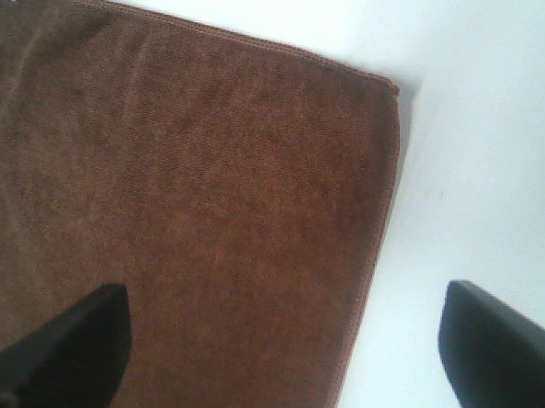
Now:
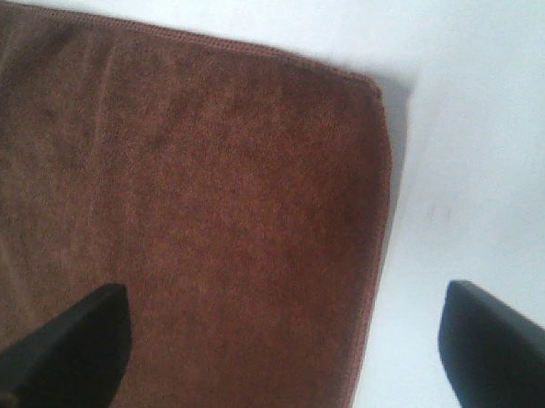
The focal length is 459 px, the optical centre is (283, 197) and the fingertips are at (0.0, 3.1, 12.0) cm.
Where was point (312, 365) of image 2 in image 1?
[317, 324]
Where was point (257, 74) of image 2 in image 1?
[284, 70]
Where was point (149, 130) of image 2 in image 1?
[177, 112]
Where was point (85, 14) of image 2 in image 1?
[122, 5]
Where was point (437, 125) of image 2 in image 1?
[437, 120]
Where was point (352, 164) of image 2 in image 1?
[364, 150]
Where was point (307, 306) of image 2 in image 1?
[315, 271]
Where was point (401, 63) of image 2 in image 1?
[410, 67]
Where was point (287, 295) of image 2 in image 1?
[298, 261]
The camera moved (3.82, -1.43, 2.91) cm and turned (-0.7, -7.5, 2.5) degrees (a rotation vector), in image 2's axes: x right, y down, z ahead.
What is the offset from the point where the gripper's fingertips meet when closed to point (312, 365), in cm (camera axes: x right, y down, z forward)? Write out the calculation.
Match in image 1: (317, 324)
Lens distortion: small
Without the rotation = (317, 324) rotated by (0.7, 7.5, -2.5) degrees = (384, 317)
Parallax in x = 384 − 312 = 72 px
Pixels from centre = 384 − 283 = 101 px
Depth = (focal length × move right − pixels from centre × move ahead) / parallax = (459 × 3.82 − 101 × 2.91) / 72 = (1753.38 − 293.91) / 72 = 1459.47 / 72 = 20.3 cm
Right of the camera = (x − centre x) × depth / focal length = (312 − 283) × 20.3 / 459 = 1.3 cm
Down from the camera = (y − centre y) × depth / focal length = (365 − 197) × 20.3 / 459 = 7.4 cm
From the fingertips = (right, down, depth) − fingertips = (1.3, 7.4, 20.3) − (0.0, 3.1, 12.0) = (1.3, 4.3, 8.3) cm
Between the fingers? no
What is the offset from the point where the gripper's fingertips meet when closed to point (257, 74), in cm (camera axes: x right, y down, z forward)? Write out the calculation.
Match in image 1: (284, 70)
Lens distortion: small
Without the rotation = (284, 70) rotated by (0.7, 7.5, -2.5) degrees = (339, 62)
Parallax in x = 339 − 257 = 82 px
Pixels from centre = 339 − 283 = 56 px
Depth = (focal length × move right − pixels from centre × move ahead) / parallax = (459 × 3.82 − 56 × 2.91) / 82 = (1753.38 − 162.96) / 82 = 1590.42 / 82 = 19.4 cm
Right of the camera = (x − centre x) × depth / focal length = (257 − 283) × 19.4 / 459 = -1.1 cm
Down from the camera = (y − centre y) × depth / focal length = (74 − 197) × 19.4 / 459 = -5.2 cm
From the fingertips = (right, down, depth) − fingertips = (-1.1, -5.2, 19.4) − (0.0, 3.1, 12.0) = (-1.1, -8.3, 7.4) cm
Between the fingers? no
